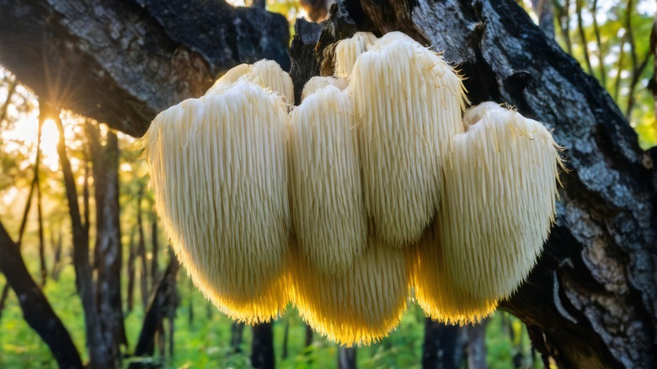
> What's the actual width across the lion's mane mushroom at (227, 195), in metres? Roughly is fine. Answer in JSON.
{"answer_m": 0.10}
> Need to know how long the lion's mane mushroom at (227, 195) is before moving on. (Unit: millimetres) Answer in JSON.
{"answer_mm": 168}
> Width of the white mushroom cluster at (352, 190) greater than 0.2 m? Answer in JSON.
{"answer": true}
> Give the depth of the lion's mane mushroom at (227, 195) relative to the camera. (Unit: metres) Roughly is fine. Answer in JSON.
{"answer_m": 0.40}
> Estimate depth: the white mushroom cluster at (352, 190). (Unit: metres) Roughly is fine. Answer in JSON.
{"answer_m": 0.42}
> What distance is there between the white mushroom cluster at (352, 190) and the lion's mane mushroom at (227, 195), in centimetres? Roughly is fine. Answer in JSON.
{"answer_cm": 9}
